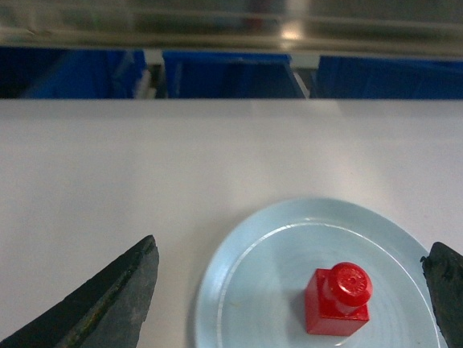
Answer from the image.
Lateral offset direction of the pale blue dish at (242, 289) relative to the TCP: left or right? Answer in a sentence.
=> With respect to the fingers, the pale blue dish at (242, 289) is located on the left.
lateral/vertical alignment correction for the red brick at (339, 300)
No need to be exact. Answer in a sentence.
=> Lining the jaws up with the red brick at (339, 300) requires a translation of 33 millimetres right and 79 millimetres down.
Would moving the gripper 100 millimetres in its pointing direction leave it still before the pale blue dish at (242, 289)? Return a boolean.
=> false
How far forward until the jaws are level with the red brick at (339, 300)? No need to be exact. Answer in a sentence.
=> The red brick at (339, 300) lies ahead of the gripper tips, along the gripper axis, by 44 millimetres.
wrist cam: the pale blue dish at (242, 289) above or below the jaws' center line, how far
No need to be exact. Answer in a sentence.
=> The TCP, moving up or down in the tool frame to center on the pale blue dish at (242, 289), needs to go 115 millimetres down.
